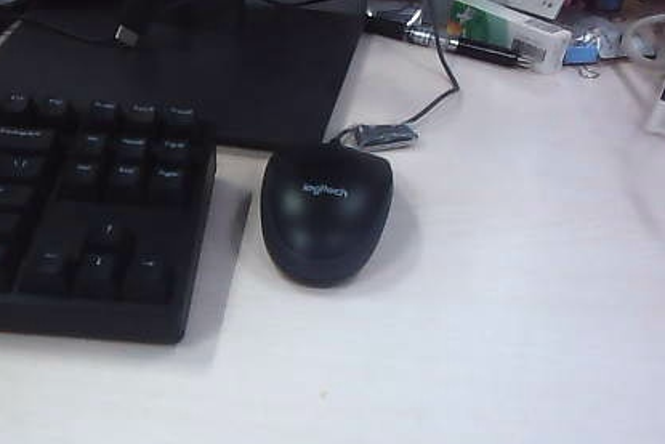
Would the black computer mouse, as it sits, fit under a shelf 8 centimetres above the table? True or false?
true
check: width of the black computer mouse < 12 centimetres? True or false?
true
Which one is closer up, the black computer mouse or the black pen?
the black computer mouse
